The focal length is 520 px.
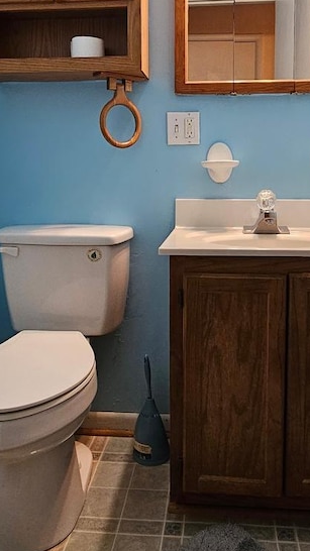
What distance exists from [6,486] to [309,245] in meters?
1.02

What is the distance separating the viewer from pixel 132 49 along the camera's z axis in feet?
5.07

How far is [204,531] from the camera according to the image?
4.91ft

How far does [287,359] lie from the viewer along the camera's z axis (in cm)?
141

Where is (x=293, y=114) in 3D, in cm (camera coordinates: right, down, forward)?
(48, -56, 172)

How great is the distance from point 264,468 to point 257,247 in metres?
0.60

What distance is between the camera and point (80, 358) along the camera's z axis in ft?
4.96

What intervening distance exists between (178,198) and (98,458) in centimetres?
93

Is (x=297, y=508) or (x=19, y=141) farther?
(x=19, y=141)

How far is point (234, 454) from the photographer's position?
1.48m

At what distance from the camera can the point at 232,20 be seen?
1646 millimetres

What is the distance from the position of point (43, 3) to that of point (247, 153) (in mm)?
822

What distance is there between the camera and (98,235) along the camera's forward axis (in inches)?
66.0

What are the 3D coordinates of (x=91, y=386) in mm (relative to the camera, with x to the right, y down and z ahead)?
(-170, 290, 1471)

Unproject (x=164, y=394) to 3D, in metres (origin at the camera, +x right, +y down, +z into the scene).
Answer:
(0.04, 0.43, 2.00)

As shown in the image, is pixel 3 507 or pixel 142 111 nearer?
pixel 3 507

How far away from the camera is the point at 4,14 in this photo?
1.72 meters

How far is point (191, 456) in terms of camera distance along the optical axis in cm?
149

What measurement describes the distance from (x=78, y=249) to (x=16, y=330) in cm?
39

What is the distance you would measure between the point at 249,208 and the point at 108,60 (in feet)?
2.24
